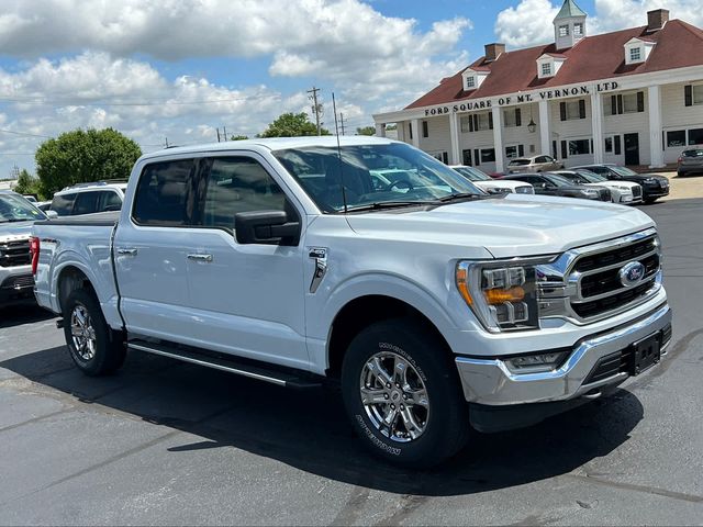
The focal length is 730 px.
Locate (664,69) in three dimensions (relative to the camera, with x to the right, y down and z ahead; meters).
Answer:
(18.04, -11.19, 42.22)

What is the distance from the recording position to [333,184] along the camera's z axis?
498 centimetres

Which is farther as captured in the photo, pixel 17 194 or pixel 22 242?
pixel 17 194

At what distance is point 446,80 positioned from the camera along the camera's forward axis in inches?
2258

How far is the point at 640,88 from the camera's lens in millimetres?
44156

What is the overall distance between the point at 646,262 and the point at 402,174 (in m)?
1.79

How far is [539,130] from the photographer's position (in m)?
50.1

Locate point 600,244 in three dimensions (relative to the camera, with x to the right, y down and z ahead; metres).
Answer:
(1.37, -0.11, 4.04)

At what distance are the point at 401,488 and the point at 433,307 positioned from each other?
106 centimetres

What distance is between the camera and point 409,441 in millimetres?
4273

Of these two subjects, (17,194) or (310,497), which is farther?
(17,194)

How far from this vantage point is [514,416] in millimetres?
3857

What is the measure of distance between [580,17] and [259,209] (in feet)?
165

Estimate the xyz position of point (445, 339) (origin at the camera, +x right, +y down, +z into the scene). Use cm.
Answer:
(51, 42, 398)

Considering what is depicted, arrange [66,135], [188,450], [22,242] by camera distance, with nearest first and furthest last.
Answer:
1. [188,450]
2. [22,242]
3. [66,135]

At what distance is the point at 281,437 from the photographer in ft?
16.8

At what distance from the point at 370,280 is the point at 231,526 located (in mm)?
1531

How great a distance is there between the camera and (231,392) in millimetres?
6328

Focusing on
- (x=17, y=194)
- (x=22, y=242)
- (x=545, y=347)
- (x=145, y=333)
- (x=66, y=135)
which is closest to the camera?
(x=545, y=347)

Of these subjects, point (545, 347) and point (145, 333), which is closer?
point (545, 347)

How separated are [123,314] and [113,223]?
2.74ft

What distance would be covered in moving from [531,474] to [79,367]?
15.6 ft

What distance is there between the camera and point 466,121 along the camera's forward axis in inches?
2133
